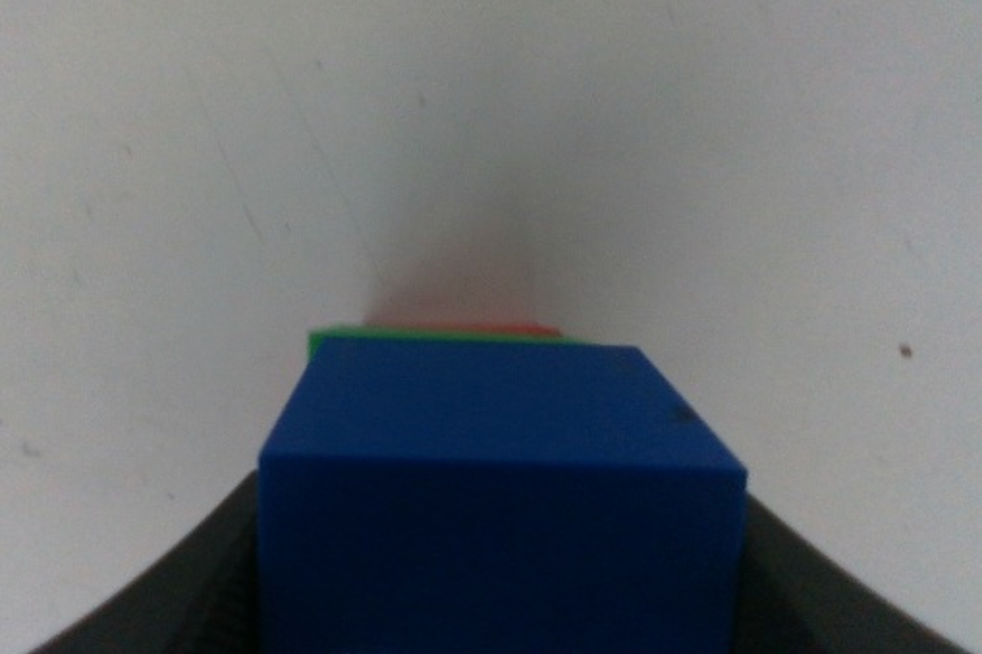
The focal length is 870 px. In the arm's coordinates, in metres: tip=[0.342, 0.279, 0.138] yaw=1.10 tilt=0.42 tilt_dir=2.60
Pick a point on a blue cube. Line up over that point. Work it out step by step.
Blue cube: at (500, 481)
Where the gripper would land: (471, 554)
Error right in the image ≈ 0.002 m
Error up in the image ≈ 0.012 m
Image right, in the arm's axes = (cos(yaw), sin(yaw)) = (cos(1.10), sin(1.10)) = (0.454, 0.891)
Image up, in the arm's axes = (-sin(yaw), cos(yaw)) = (-0.891, 0.454)
Move = error right × image right + error up × image up = 0.002 × (0.454, 0.891) + 0.012 × (-0.891, 0.454) = (-0.010, 0.007) m
Target = tip + move = (0.342, 0.279) + (-0.010, 0.007) = (0.332, 0.286) m
Length of the move = √((-0.010)² + 0.007²) = 0.012 m
Lined up before the move (within 0.02 m)? 0.012 < 0.02, so yes
